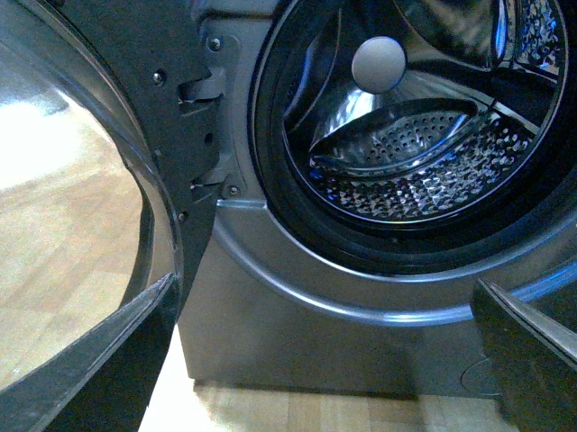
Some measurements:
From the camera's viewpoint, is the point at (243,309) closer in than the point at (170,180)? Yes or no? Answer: No
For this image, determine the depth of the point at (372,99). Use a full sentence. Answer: The z-distance from the camera to the point at (372,99) is 77.9 cm.
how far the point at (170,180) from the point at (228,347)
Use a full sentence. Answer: The distance of the point at (170,180) from the point at (228,347) is about 35.1 cm.
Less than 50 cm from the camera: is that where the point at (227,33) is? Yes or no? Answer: Yes
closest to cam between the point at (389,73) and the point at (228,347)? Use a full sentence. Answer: In the depth comparison of the point at (389,73) and the point at (228,347), the closer one is the point at (228,347).
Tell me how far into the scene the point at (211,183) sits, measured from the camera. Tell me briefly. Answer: The depth of the point at (211,183) is 36.6 cm.
